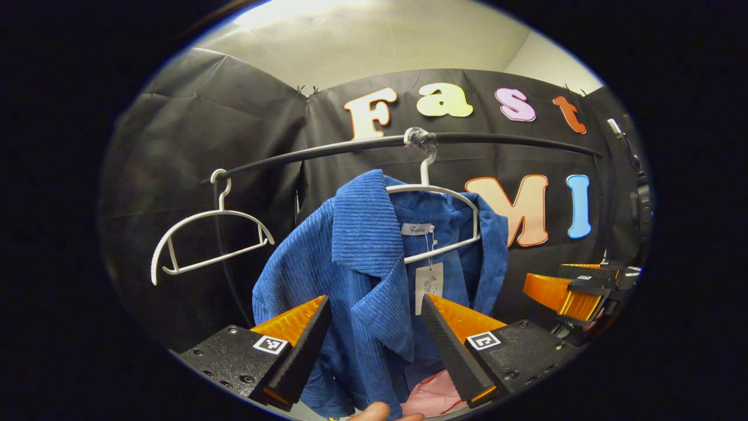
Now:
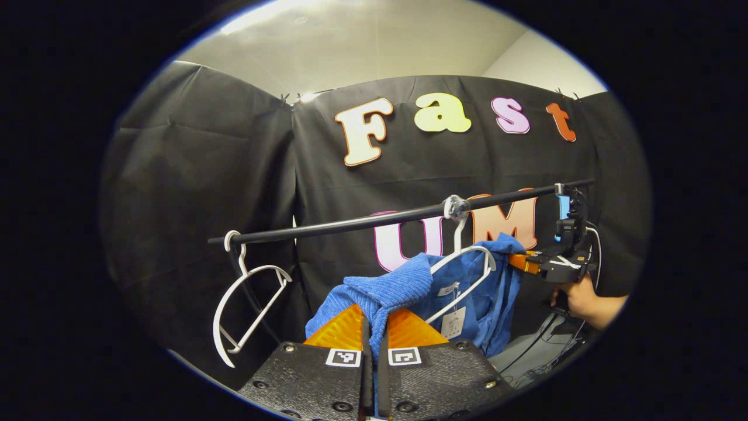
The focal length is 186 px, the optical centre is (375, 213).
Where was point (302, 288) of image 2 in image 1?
hidden
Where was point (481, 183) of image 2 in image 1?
[484, 166]
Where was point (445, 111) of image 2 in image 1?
[447, 98]
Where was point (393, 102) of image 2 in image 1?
[398, 91]
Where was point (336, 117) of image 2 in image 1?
[345, 105]
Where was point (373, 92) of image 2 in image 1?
[381, 83]
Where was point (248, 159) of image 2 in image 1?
[258, 134]
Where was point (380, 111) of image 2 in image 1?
[385, 99]
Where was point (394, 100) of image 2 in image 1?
[399, 89]
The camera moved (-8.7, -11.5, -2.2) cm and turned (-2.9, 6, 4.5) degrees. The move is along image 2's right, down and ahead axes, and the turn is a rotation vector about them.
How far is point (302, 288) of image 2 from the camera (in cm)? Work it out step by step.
Match in image 1: hidden, so can't triangulate
Depth ≈ 78.4 cm
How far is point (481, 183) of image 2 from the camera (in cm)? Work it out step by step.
Match in image 1: (484, 166)
Lens distortion: too large to triangulate
Depth ≈ 59.1 cm
